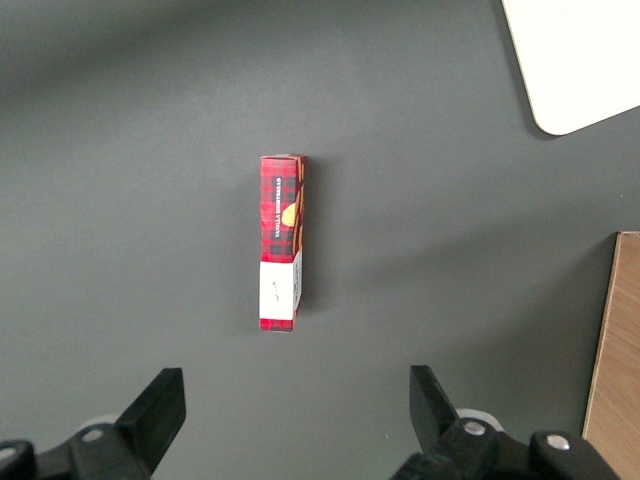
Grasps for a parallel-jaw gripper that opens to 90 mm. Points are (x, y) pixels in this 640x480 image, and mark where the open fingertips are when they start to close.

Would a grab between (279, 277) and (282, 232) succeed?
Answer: No

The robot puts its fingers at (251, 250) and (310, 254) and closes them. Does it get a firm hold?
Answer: Yes

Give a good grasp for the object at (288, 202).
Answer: [[258, 242], [305, 245]]

